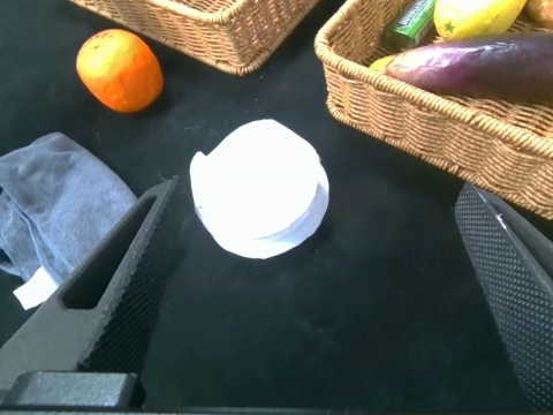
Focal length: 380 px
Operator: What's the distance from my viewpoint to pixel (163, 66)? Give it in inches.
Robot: 16.5 in, roughly.
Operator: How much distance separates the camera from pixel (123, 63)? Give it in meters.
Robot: The depth is 0.349 m.
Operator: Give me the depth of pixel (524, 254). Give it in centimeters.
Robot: That's 8.2 cm.
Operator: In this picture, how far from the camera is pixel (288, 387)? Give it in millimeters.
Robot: Its depth is about 240 mm.
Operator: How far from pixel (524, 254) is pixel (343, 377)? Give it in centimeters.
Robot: Around 18.1 cm.
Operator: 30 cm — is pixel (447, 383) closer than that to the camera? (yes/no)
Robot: yes
